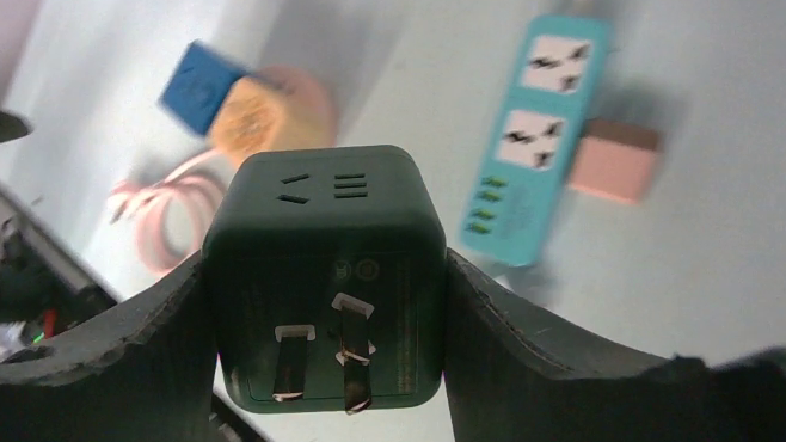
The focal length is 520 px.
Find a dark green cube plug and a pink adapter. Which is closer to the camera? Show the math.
Dark green cube plug: at (323, 210), depth ≈ 11.7 cm
Pink adapter: at (612, 159), depth ≈ 29.9 cm
Depths: 11.7 < 29.9
Closer to the camera: dark green cube plug
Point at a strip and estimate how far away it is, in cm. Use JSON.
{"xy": [538, 134], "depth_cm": 31.8}
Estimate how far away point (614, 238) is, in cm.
31.7
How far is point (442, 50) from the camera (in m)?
0.390
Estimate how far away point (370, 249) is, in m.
0.114
